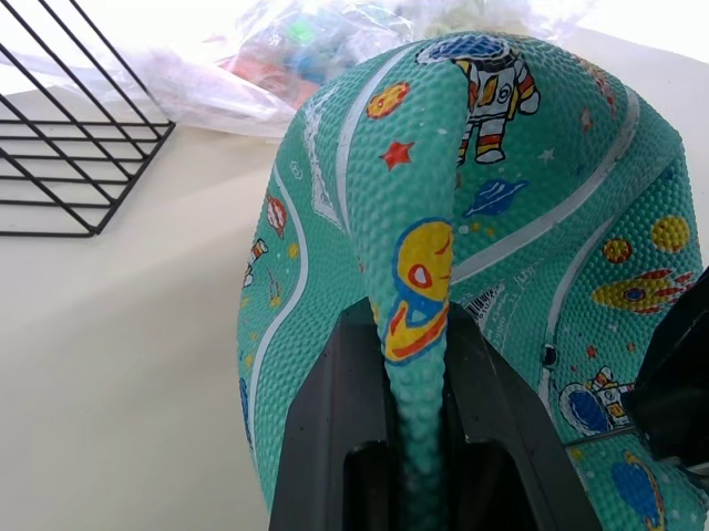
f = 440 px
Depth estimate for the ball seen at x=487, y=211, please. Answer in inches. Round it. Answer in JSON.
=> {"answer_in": 4}
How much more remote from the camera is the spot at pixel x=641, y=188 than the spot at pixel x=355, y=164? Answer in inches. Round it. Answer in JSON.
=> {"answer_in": 2}
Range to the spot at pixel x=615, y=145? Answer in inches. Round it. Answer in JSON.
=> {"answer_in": 4}
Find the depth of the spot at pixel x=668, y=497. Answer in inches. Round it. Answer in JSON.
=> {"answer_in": 5}
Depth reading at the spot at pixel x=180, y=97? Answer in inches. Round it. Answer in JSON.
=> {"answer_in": 15}
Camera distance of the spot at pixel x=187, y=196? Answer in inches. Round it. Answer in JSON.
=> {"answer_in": 13}
